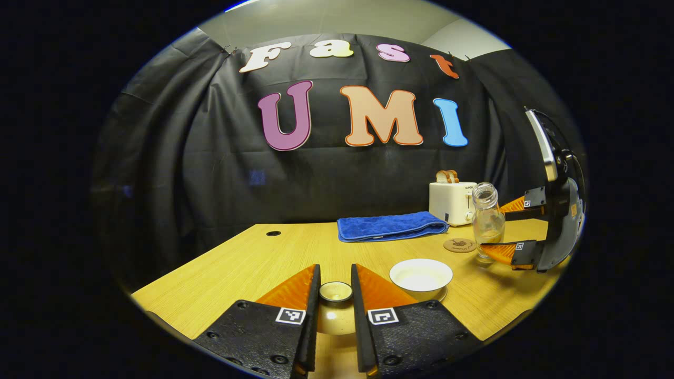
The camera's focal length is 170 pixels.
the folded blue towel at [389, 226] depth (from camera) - 502 mm
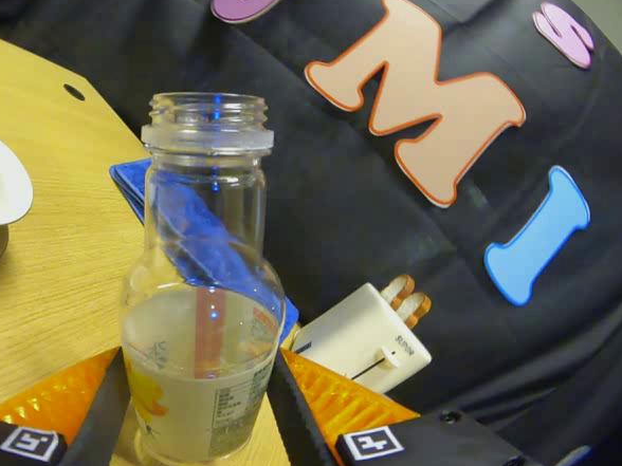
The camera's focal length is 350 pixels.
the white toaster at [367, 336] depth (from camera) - 374 mm
